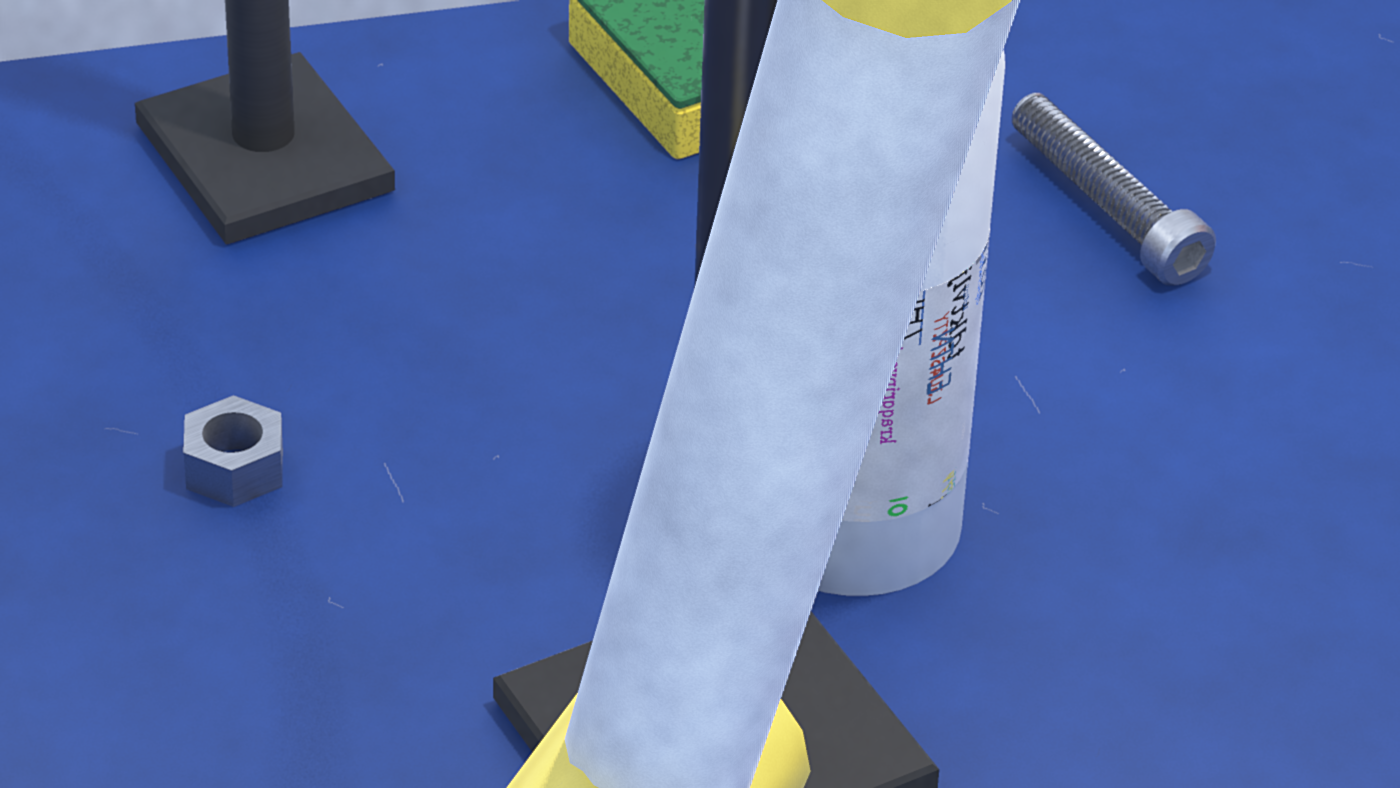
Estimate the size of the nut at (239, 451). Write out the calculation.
Physical size ≈ 3.9 cm
Opposite edges: (184, 451), (282, 451)
Size in pixels = 282 - 184 = 98 px
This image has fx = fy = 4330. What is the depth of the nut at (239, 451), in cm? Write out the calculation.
Distance from the camera = focal length * physical size / size in pixels = 4330 * 3.9 / 98 = 172.3 cm
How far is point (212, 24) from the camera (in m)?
2.35
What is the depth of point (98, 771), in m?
1.62
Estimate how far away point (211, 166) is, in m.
1.87
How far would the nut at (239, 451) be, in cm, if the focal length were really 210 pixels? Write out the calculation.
Distance from the camera = focal length * physical size / size in pixels = 210 * 3.9 / 98 = 8.4 cm
